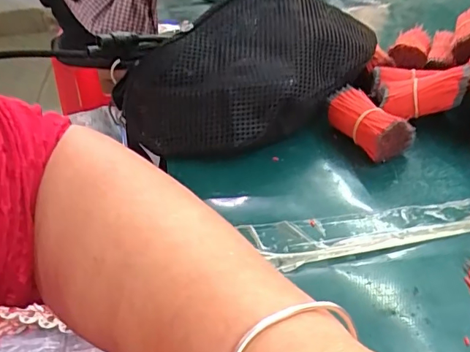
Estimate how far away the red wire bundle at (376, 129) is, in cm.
37.8
